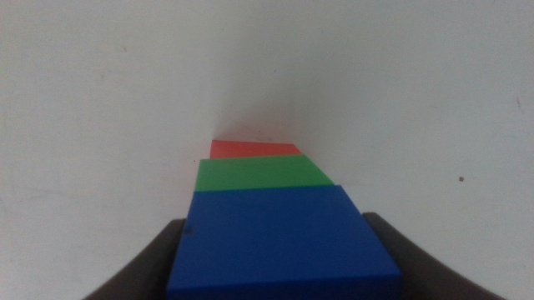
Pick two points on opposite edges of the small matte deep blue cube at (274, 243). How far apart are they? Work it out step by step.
True span ≈ 5.1 cm
Endpoints: (181, 244), (379, 242)
Apparent span = √((379 - 181)² + (244 - 242)²) = 198 px
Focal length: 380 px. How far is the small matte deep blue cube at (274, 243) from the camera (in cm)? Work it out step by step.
Depth = focal length × true span / apparent span = 380 × 5.1 / 198 = 9.8 cm
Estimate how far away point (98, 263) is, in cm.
22.8
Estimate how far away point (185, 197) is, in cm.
22.5
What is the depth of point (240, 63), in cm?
21.4
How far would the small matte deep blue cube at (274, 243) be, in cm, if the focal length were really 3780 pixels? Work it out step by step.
Depth = focal length × true span / apparent span = 3780 × 5.1 / 198 = 97.4 cm
